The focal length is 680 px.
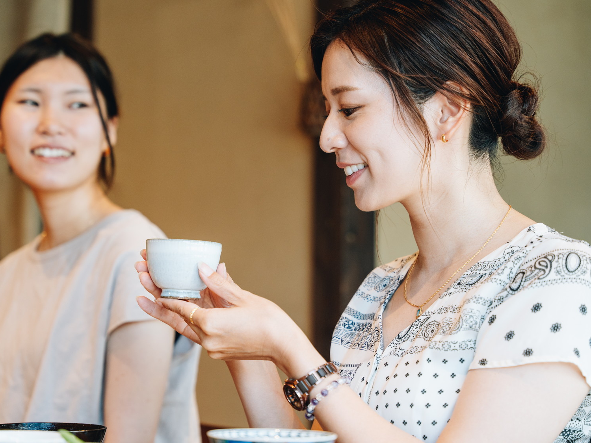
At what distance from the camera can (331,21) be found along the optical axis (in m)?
1.31

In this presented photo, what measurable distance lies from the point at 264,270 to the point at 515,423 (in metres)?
1.88

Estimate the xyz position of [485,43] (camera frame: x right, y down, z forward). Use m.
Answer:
(0.32, -0.30, 1.15)

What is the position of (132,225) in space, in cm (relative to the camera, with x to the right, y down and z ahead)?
(-42, 1, 173)

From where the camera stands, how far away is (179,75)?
10.1 feet

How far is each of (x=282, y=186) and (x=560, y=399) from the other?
6.08 feet

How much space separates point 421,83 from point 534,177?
233cm

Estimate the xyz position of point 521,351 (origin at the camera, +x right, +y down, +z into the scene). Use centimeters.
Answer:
(30, 17, 90)

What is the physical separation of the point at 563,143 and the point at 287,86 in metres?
1.64

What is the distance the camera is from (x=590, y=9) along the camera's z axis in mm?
3693

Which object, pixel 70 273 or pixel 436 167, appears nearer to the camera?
pixel 436 167

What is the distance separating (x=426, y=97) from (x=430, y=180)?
14 centimetres

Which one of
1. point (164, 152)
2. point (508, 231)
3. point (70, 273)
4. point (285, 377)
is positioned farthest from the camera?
point (164, 152)

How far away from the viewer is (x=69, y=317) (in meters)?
1.64

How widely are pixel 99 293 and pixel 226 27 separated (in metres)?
1.64

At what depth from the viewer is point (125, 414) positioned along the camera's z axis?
145cm

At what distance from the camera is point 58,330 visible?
1.63m

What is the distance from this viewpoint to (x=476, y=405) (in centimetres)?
90

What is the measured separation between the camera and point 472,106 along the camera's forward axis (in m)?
1.16

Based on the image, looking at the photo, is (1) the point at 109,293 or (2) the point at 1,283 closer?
(1) the point at 109,293

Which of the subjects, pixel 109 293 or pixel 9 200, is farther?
pixel 9 200

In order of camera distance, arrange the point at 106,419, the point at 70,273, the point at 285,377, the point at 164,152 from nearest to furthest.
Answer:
the point at 106,419, the point at 70,273, the point at 285,377, the point at 164,152

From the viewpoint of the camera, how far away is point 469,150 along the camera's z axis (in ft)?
3.93
